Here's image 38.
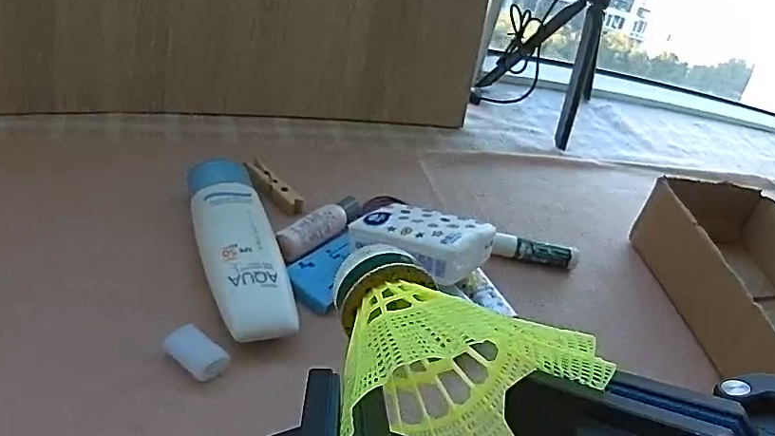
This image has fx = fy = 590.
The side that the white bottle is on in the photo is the left.
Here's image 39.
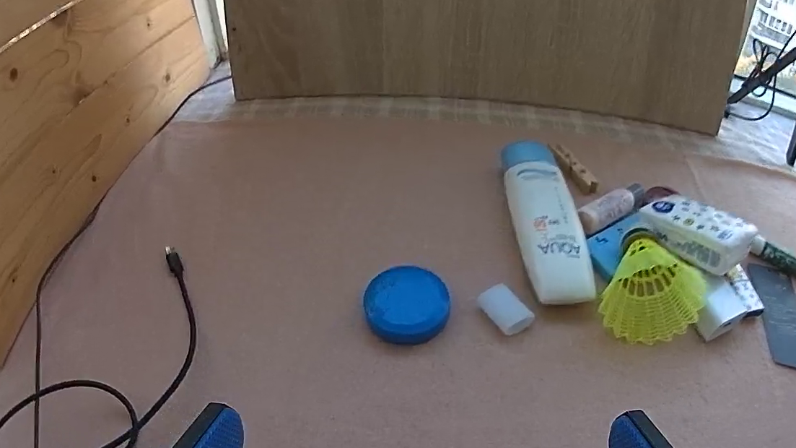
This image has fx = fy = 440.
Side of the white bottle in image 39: right.
